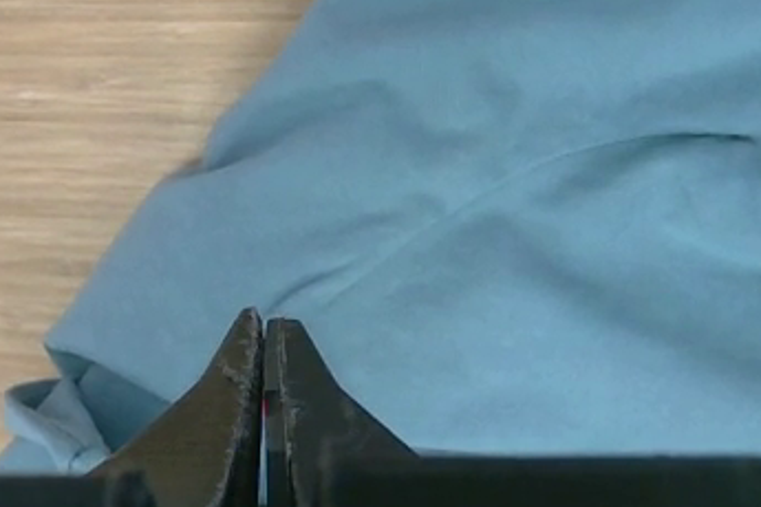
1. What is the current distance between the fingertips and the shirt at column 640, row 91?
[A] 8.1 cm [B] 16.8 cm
[B]
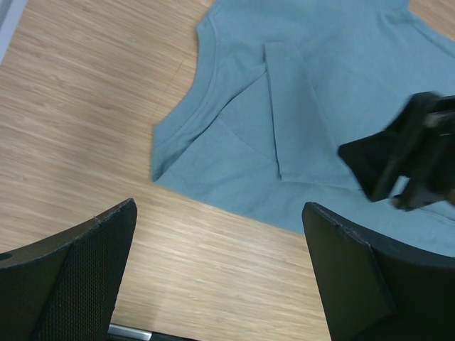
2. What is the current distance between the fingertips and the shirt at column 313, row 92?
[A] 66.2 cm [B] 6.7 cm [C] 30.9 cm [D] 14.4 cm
[C]
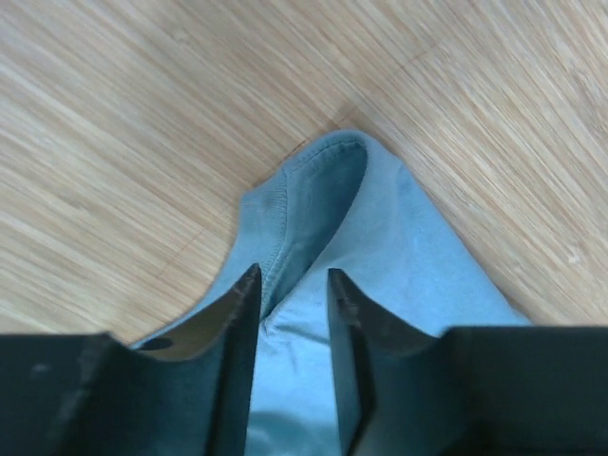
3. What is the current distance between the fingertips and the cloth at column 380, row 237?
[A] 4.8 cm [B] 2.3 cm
[A]
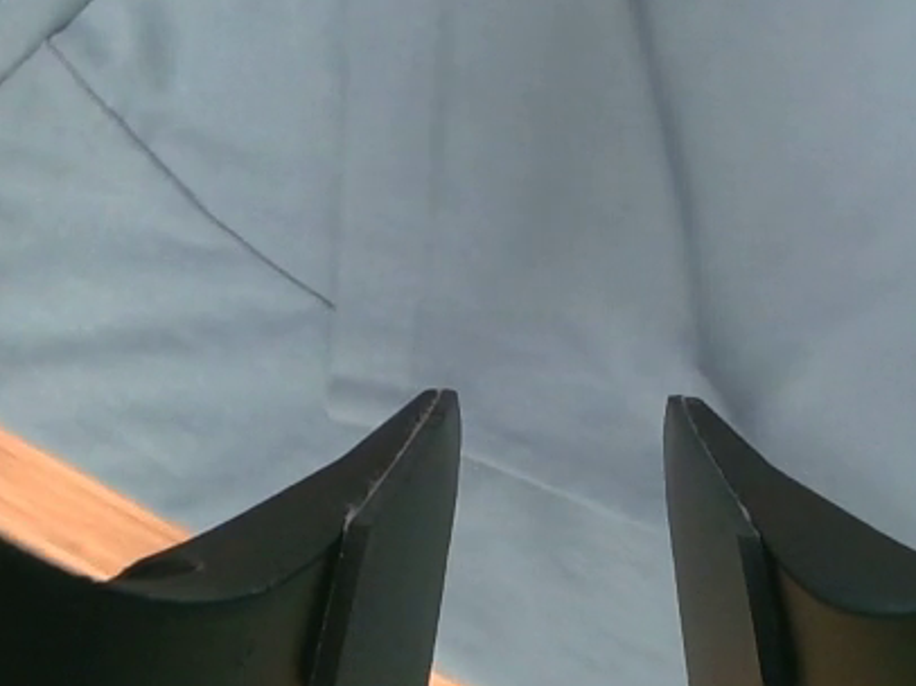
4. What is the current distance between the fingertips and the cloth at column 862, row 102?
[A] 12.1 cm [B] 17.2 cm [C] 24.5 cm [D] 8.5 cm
[A]
